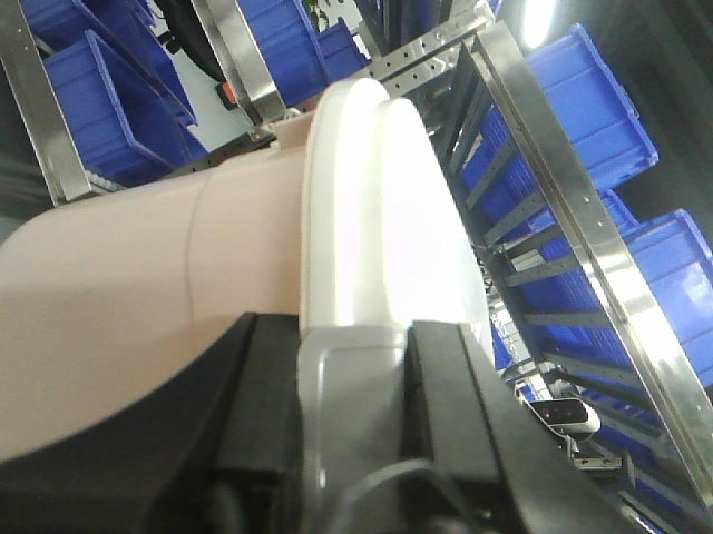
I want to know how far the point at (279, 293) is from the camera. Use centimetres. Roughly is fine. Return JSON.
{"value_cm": 11}
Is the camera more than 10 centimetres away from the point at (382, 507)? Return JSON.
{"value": false}
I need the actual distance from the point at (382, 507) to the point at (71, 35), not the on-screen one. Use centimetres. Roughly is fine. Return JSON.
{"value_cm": 196}
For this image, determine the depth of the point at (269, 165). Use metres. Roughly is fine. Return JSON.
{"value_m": 0.14}
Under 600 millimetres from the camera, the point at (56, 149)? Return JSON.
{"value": false}
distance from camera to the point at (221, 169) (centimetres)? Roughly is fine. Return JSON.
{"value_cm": 15}
